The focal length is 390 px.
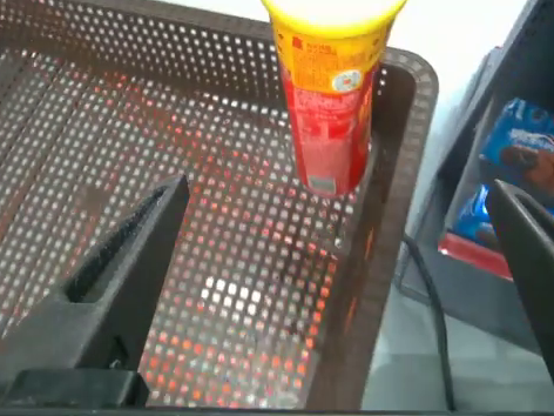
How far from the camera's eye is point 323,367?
29.2cm

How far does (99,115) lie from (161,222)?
34.4 centimetres

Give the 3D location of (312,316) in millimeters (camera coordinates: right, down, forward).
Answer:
(30, 89, 315)

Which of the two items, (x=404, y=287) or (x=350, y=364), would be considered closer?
(x=350, y=364)

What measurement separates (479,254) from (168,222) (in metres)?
0.550

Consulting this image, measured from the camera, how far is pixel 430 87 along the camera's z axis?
0.930 feet

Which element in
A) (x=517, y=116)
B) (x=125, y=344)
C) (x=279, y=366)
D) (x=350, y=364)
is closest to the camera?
(x=125, y=344)

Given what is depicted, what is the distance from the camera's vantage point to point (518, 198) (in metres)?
0.109

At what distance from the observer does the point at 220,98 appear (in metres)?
0.391

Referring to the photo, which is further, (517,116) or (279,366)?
(517,116)

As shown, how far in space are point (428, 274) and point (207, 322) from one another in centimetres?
70.6

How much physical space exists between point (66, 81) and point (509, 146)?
1.852 ft

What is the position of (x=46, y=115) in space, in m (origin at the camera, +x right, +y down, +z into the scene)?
(-0.234, -0.094, 0.414)

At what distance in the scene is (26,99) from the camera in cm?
42.2

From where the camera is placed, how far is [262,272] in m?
0.333

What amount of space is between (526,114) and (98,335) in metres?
0.589

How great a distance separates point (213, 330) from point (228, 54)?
0.237 meters

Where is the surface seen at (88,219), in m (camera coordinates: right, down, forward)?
(-0.174, 0.011, 0.373)

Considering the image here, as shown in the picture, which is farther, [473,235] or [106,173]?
[473,235]

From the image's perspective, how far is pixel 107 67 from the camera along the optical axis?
418 mm

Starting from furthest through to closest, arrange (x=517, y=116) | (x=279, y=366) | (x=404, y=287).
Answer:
(x=404, y=287)
(x=517, y=116)
(x=279, y=366)

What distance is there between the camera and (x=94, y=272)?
9.1cm

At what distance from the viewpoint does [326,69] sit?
0.174m
